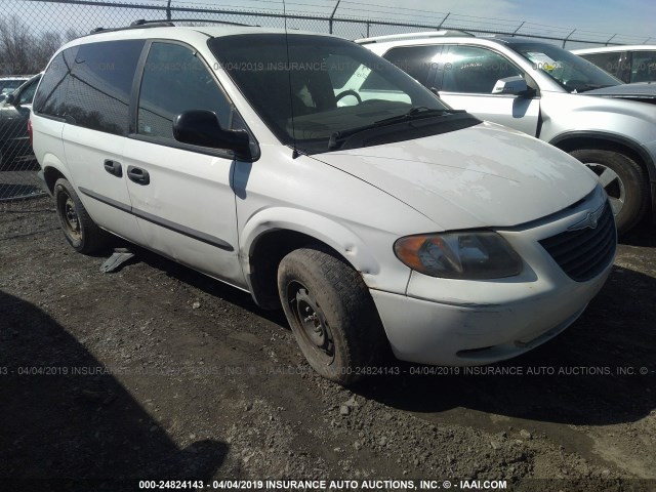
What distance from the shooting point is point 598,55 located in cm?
824

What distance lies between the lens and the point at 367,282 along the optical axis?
7.73 ft

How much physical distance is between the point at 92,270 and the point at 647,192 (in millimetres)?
4745

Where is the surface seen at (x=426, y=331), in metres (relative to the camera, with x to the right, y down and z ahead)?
(0.43, 0.37, 2.27)

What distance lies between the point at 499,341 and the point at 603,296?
67.2 inches

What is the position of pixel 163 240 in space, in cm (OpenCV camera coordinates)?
(-109, -4, 348)

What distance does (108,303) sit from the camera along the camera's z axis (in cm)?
386

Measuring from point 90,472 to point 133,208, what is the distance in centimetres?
182

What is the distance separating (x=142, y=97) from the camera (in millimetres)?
3461

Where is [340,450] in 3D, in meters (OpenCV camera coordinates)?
(0.06, 0.91, 2.33)

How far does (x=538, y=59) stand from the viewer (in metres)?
5.23

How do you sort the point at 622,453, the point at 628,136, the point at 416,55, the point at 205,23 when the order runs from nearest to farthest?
the point at 622,453, the point at 205,23, the point at 628,136, the point at 416,55

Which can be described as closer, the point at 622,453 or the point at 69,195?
the point at 622,453

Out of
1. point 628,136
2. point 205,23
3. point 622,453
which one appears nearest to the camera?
point 622,453

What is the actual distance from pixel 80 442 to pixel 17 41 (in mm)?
11211

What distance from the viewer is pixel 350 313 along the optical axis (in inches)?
94.3

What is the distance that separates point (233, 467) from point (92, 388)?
107 centimetres

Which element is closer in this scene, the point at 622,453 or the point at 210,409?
the point at 622,453

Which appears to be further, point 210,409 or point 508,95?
point 508,95

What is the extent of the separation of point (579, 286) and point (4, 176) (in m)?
9.19

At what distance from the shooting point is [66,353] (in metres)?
3.23

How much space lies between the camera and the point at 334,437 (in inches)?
94.9

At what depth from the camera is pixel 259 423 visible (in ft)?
8.25
